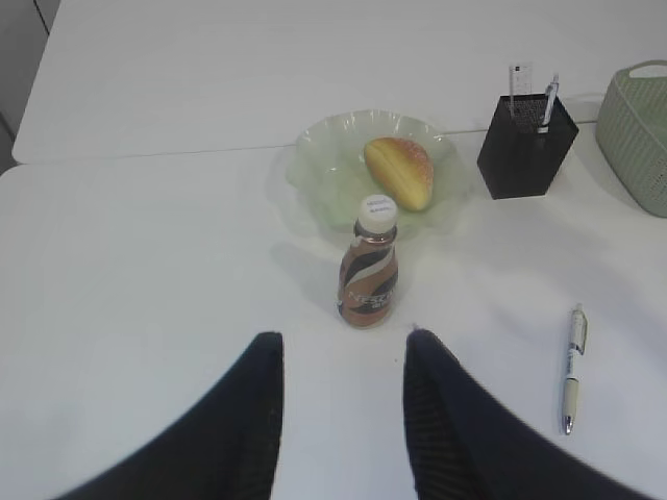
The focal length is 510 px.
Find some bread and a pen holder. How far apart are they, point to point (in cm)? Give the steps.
Bread: pixel (399, 164), depth ≈ 61.1 cm
Pen holder: pixel (519, 160), depth ≈ 60.6 cm
Offset across the image ≈ 14.0 cm
Depth offset = 61.1 − 60.6 = 0.5 cm
Total distance = √(offset across the image² + depth offset²) = √(14.0² + 0.5²) = 14.0 cm
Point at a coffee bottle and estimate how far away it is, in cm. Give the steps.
Position in the image: (369, 266)
Opposite edges: (345, 254), (398, 268)
Size in the image = √((398 − 345)² + (268 − 254)²) = 55 px
Actual size ≈ 5.0 cm
Depth = focal length × actual size / size in the image = 510 × 5.0 / 55 = 46.4 cm
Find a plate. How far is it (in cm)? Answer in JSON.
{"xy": [327, 169], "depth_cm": 66.2}
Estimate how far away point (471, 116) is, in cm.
76.1
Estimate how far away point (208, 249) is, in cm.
59.0
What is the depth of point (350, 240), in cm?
60.5
